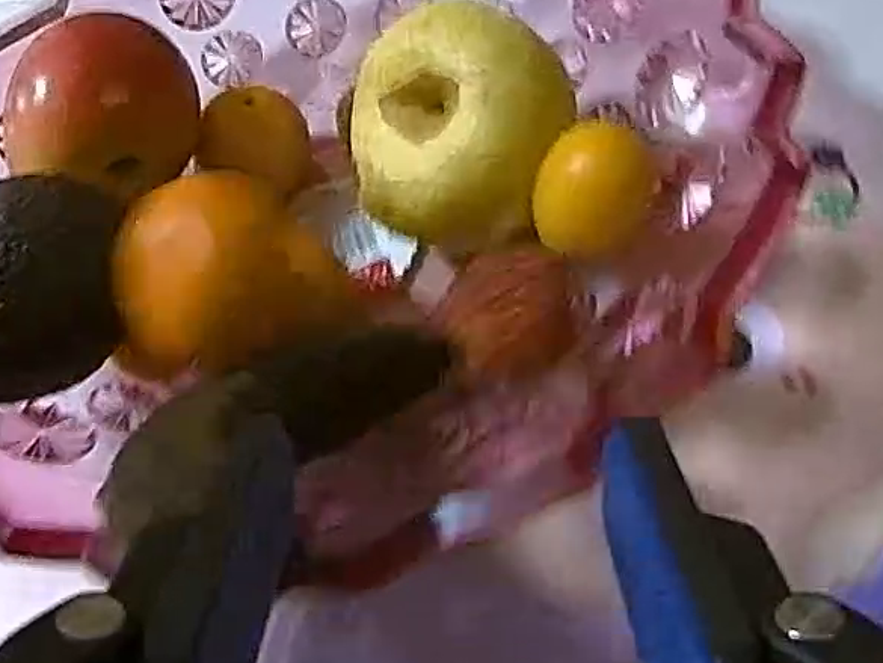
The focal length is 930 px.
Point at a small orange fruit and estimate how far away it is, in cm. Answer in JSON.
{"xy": [596, 178], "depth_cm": 23.1}
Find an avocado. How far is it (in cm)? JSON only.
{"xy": [2, 308], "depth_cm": 19.5}
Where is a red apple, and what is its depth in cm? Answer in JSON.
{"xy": [103, 97], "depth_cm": 25.2}
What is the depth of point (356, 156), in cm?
26.1
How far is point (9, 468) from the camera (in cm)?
19.7
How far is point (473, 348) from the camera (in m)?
0.216
